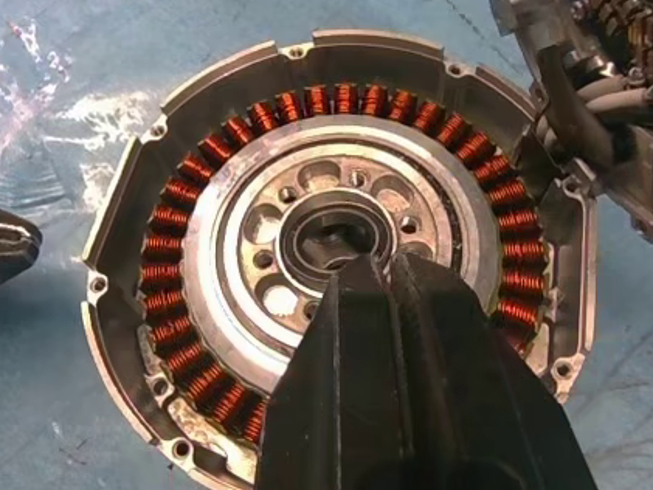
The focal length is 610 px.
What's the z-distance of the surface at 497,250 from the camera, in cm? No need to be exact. Roughly 12 cm.
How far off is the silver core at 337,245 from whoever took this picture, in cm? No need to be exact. Roughly 13 cm.
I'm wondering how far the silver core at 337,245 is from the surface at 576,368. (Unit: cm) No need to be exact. Roughly 5 cm.
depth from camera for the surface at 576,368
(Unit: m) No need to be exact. Roughly 0.11 m.
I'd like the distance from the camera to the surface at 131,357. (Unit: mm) Roughly 115 mm.
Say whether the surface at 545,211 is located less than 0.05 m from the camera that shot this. No.
